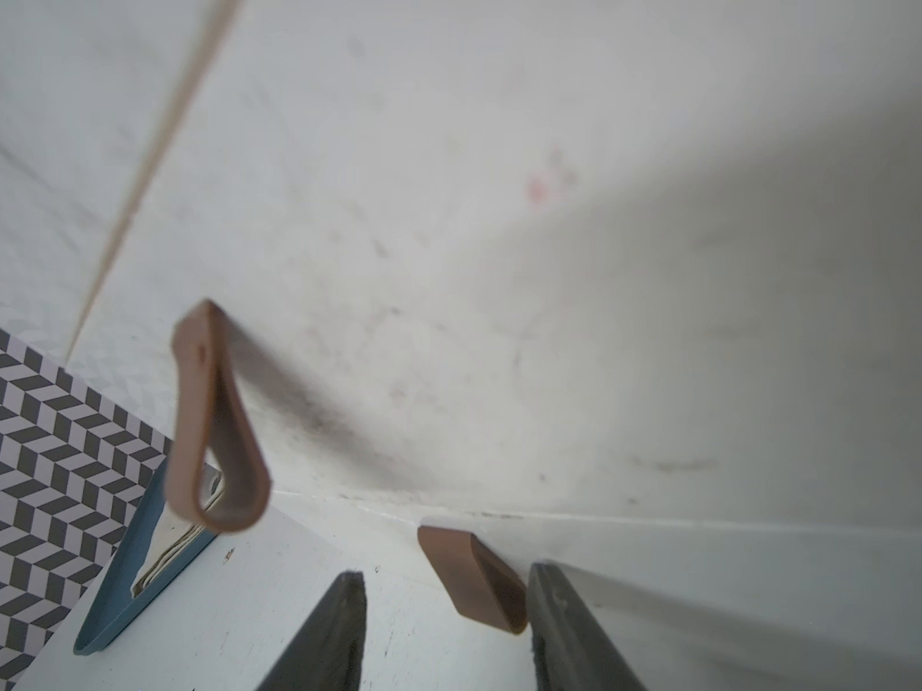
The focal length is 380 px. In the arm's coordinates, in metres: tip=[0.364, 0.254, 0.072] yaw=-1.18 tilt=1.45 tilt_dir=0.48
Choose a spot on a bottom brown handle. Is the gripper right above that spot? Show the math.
Bottom brown handle: pixel (475, 580)
Going straight down, the gripper lands at: (423, 580)
Error right in the picture ≈ 0.007 m
Error up in the picture ≈ 0.004 m
Picture right, in the arm's axes = (cos(yaw), sin(yaw)) = (cos(-1.18), sin(-1.18)) = (0.381, -0.925)
Picture up, in the arm's axes = (-sin(yaw), cos(yaw)) = (0.925, 0.381)
Move = error right · picture right + error up · picture up = 0.007 · (0.381, -0.925) + 0.004 · (0.925, 0.381) = (0.006, -0.005) m
Target = tip + move = (0.364, 0.254) + (0.006, -0.005) = (0.370, 0.249) m
Length of the move = √(0.006² + (-0.005)²) = 0.008 m
Lined up (within 0.02 m)? 0.008 < 0.02, so yes
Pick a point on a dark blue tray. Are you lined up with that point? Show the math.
Dark blue tray: pixel (120, 591)
Going straight down, the gripper lands at: (423, 580)
Error right in the picture ≈ -0.399 m
Error up in the picture ≈ 0.129 m, ignoring height (the point only appears below the landing spot because of the viewpoint)
Picture right, in the arm's axes = (cos(yaw), sin(yaw)) = (cos(-1.18), sin(-1.18)) = (0.381, -0.925)
Picture up, in the arm's axes = (-sin(yaw), cos(yaw)) = (0.925, 0.381)
Move = error right · picture right + error up · picture up = -0.399 · (0.381, -0.925) + 0.129 · (0.925, 0.381) = (-0.033, 0.418) m
Target = tip + move = (0.364, 0.254) + (-0.033, 0.418) = (0.331, 0.672) m
Length of the move = √((-0.033)² + 0.418²) = 0.419 m
Lined up (within 0.02 m)? 0.419 ≥ 0.02, so no
